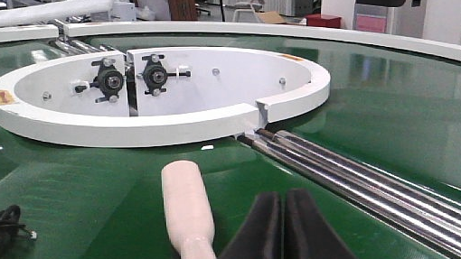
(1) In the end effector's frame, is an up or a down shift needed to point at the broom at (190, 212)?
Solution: down
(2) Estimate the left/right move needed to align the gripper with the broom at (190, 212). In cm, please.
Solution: 7.3cm to the left
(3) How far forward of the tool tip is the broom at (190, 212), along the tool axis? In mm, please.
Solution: 216mm
